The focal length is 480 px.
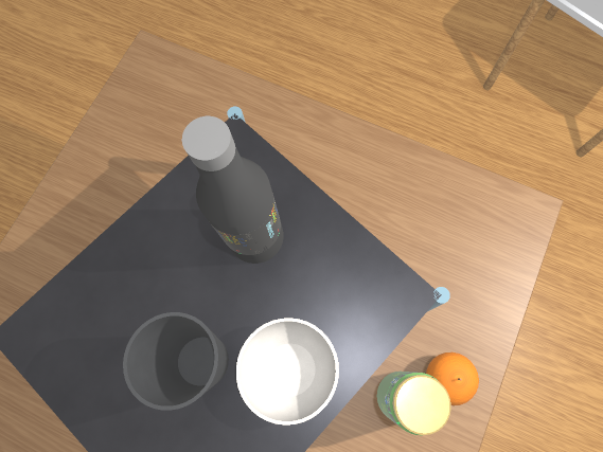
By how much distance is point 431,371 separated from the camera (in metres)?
0.618

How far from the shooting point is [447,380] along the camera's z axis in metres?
0.599

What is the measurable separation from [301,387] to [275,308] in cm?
8.4

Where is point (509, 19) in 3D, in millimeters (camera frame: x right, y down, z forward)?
(751, -747, 1699)

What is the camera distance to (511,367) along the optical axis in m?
1.360

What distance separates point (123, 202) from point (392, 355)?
1.540 feet

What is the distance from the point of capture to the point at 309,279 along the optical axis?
501 millimetres

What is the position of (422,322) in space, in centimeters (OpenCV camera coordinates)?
(17.6, 14.0, 68.1)

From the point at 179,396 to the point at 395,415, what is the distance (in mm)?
241

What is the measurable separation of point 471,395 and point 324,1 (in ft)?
5.099

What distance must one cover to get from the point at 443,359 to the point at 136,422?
0.379m

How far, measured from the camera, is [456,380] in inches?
23.49

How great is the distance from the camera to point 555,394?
1334 millimetres

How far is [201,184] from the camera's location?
0.353m

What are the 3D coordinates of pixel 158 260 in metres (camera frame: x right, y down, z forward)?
(-0.152, 0.038, 0.514)

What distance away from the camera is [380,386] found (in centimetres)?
62.9

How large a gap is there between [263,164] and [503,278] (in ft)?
1.328

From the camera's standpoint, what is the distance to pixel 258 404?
0.446 meters
